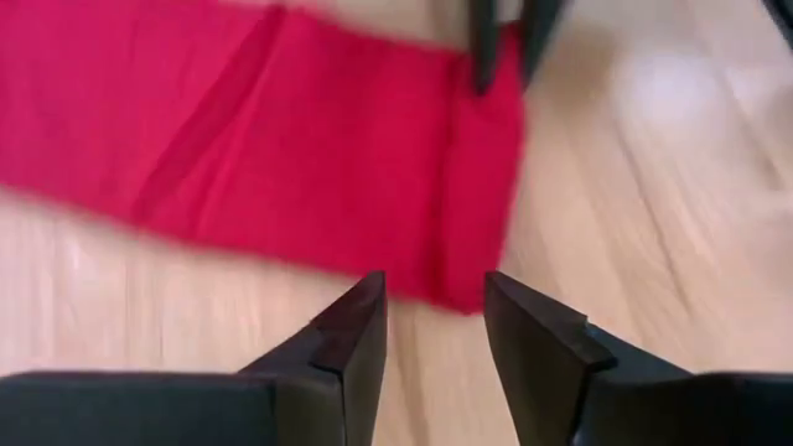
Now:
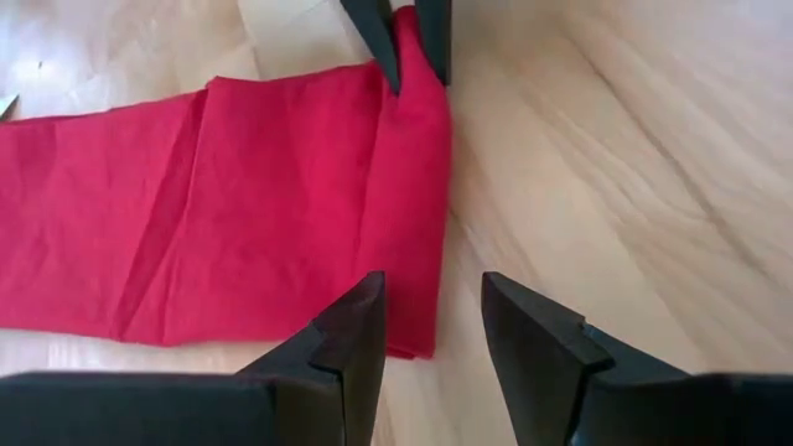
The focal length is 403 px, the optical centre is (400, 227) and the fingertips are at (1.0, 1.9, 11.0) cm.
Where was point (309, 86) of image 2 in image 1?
[391, 53]
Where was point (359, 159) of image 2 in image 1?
[433, 134]
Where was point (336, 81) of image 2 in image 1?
[419, 58]
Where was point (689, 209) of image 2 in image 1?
[657, 256]
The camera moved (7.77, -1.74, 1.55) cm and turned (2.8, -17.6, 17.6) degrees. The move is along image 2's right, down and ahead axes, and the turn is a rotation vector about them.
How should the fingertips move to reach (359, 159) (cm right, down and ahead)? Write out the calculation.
In image 1: (433, 134)
Lens distortion: small
Corrected for the turn = (433, 134) rotated by (-2.8, 17.6, -17.6) degrees = (532, 124)
Parallax in x = 532 - 359 = 173 px
Pixels from centre = 532 - 400 = 132 px
Depth = (focal length × move right - pixels from centre × move ahead) / parallax = (403 × 7.77 - 132 × 1.55) / 173 = (3131.31 - 204.6) / 173 = 2926.71 / 173 = 16.9 cm
Right of the camera = (x - centre x) × depth / focal length = (359 - 400) × 16.9 / 403 = -1.7 cm
Down from the camera = (y - centre y) × depth / focal length = (159 - 227) × 16.9 / 403 = -2.9 cm
Offset = (right, down, depth) - fingertips = (-1.7, -2.9, 16.9) - (1.0, 1.9, 11.0) = (-2.7, -4.8, 5.9) cm
Between the fingers? no
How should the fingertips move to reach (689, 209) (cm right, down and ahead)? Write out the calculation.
In image 1: (657, 256)
Lens distortion: small
Corrected for the turn = (657, 256) rotated by (-2.8, 17.6, -17.6) degrees = (879, 161)
Parallax in x = 879 - 689 = 190 px
Pixels from centre = 879 - 400 = 479 px
Depth = (focal length × move right - pixels from centre × move ahead) / parallax = (403 × 7.77 - 479 × 1.55) / 190 = (3131.31 - 742.45) / 190 = 2388.86 / 190 = 12.6 cm
Right of the camera ≈ 9.2 cm
Down from the camera ≈ -0.6 cm
Offset = (right, down, depth) - fingertips = (9.2, -0.6, 12.6) - (1.0, 1.9, 11.0) = (8.2, -2.5, 1.6) cm
Between the fingers? no
